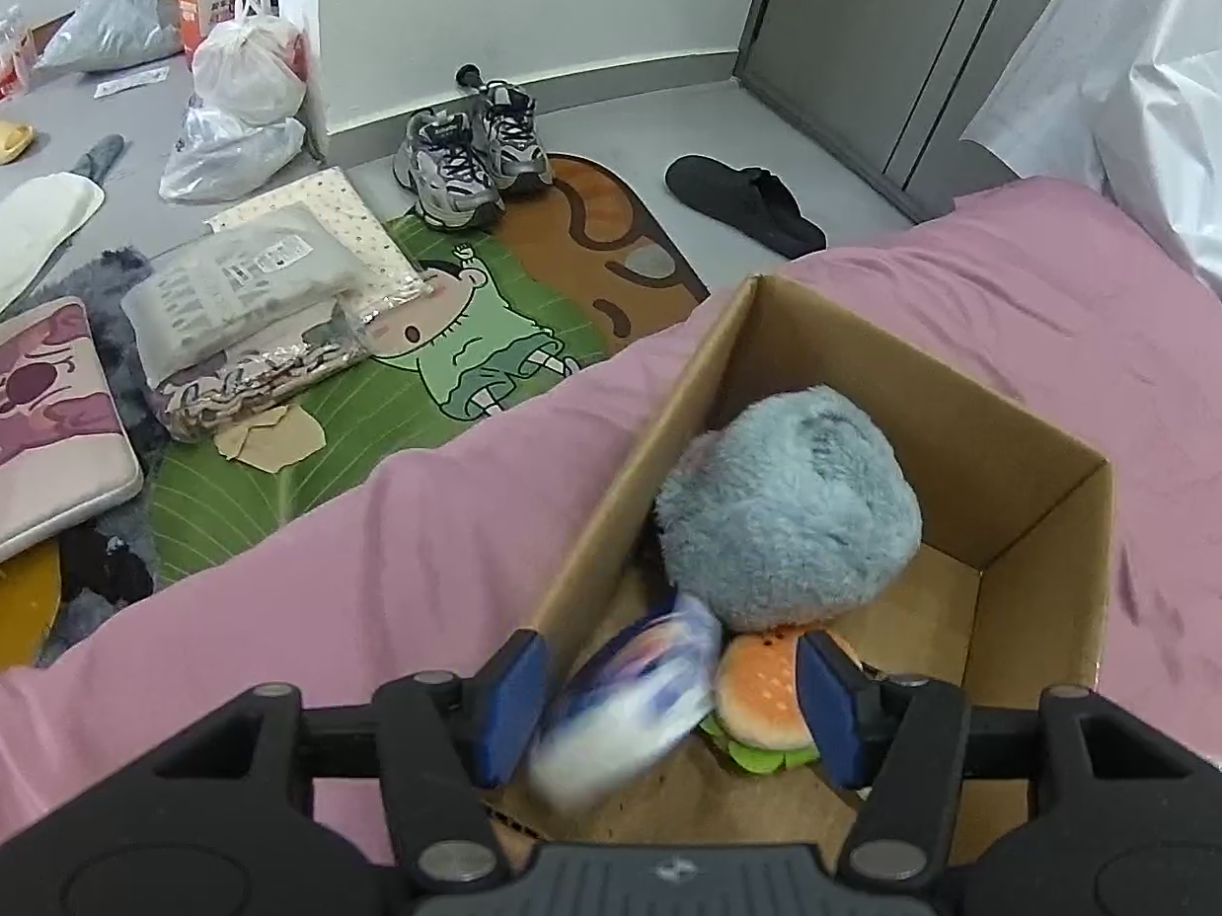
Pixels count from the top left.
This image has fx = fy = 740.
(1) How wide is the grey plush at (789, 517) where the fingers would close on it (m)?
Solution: 0.090 m
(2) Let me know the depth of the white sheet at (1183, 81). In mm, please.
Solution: 478 mm
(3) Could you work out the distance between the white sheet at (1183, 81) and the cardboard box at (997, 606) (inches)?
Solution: 22.3 in
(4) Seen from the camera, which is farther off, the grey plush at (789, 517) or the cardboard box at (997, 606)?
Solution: the cardboard box
